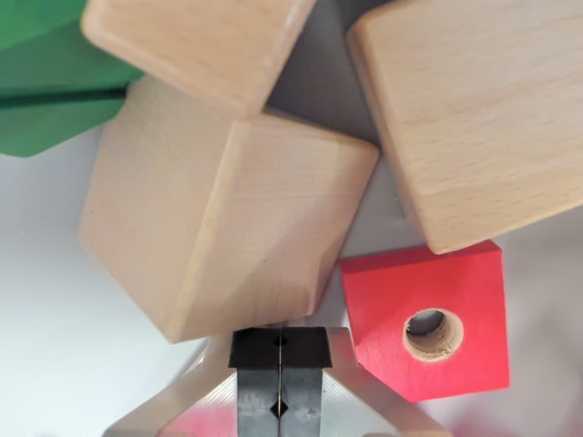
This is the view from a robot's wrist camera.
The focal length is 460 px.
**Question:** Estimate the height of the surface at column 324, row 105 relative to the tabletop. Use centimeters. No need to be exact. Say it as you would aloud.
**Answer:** Zero centimetres

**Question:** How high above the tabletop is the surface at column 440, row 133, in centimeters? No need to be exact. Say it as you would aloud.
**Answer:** Two centimetres

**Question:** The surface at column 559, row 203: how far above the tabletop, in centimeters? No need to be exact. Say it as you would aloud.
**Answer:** Two centimetres

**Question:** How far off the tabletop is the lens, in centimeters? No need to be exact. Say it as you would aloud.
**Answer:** Ten centimetres

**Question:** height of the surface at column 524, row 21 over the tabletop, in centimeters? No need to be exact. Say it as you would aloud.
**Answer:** Two centimetres

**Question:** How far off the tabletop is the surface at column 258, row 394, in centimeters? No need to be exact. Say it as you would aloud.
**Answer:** Three centimetres

